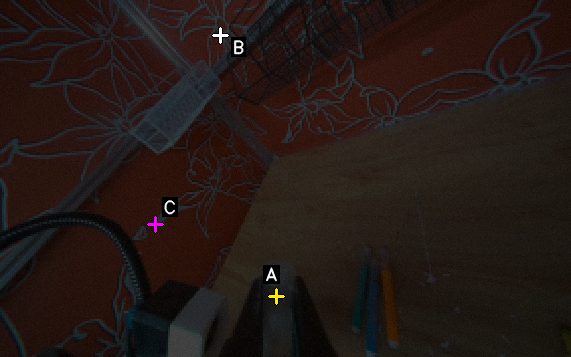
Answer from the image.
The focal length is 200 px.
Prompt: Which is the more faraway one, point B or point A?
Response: point B

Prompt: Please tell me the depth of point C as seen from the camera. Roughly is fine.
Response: 0.58 m

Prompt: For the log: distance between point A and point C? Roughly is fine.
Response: 0.63 m

